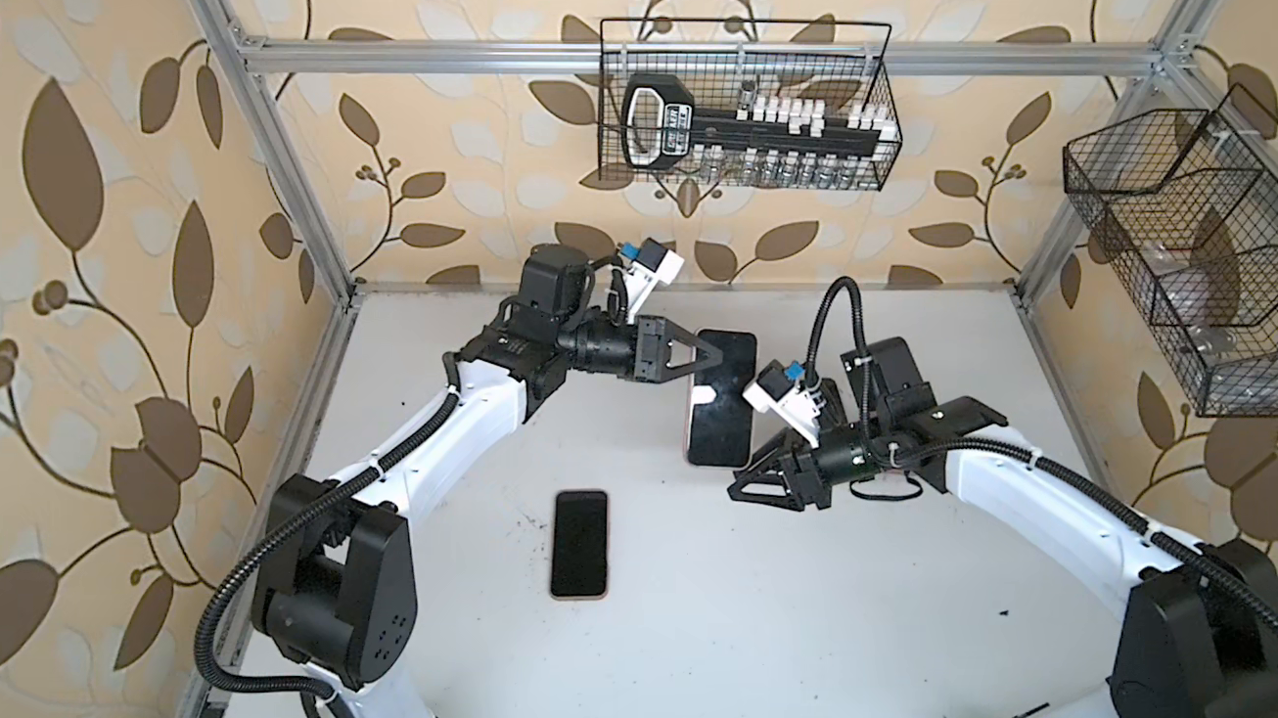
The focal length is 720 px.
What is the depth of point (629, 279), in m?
0.742
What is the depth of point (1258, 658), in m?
0.456
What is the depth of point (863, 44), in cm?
92.6
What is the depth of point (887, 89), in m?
0.882
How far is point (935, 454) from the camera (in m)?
0.607
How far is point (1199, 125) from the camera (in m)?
0.835
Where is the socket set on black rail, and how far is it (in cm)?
(752, 143), 87.8 cm
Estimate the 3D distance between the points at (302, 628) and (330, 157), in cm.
79.7
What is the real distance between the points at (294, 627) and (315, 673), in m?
0.062
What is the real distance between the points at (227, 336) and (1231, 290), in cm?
120.7
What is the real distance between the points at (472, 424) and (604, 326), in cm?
20.0
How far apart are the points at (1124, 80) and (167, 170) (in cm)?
120.4
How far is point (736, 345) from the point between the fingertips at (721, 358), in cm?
2.2
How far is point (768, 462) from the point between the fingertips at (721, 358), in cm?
11.7
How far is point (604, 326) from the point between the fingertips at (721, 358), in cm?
13.1
